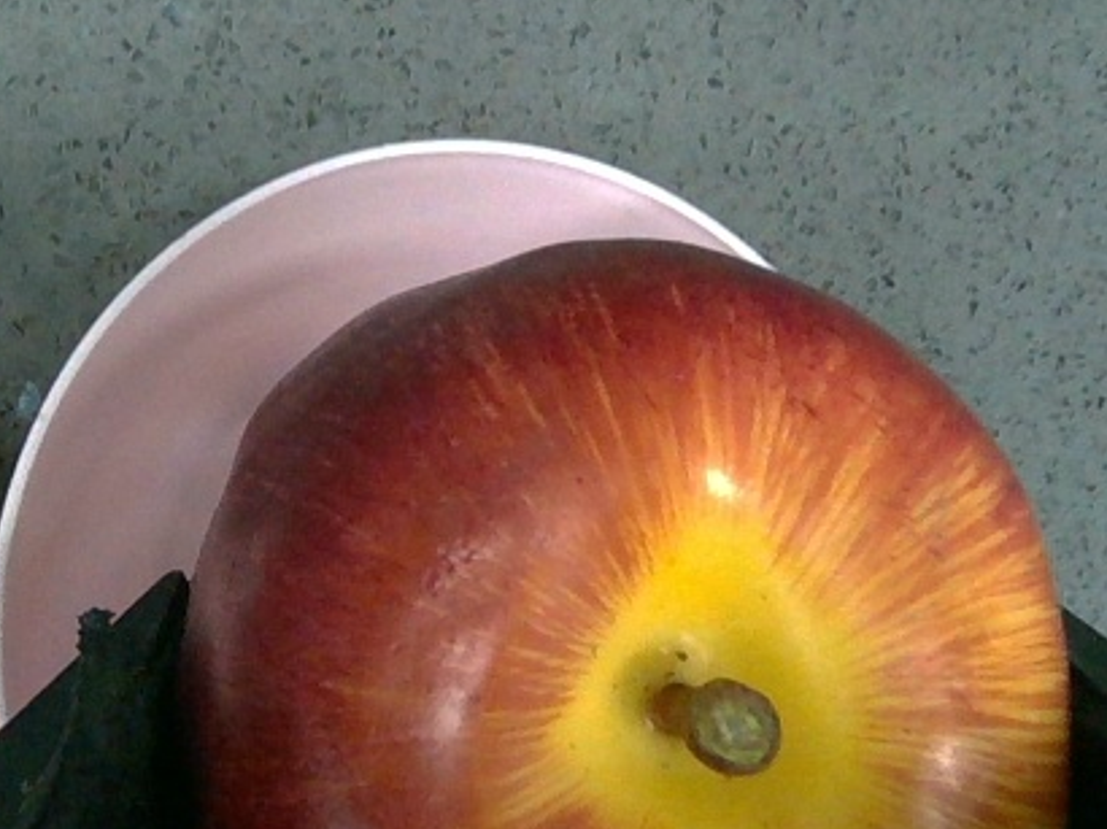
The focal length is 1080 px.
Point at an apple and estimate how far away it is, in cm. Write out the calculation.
Pixel: (622, 687)
Edge pixels: (184, 645), (1062, 645)
Size in the image = 1062 - 184 = 878 px
True size: about 6.5 cm
Distance = focal length * true size / size in the image = 1080 * 6.5 / 878 = 8.0 cm
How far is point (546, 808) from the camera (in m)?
0.07
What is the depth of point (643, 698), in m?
0.07
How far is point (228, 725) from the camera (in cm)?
7.4
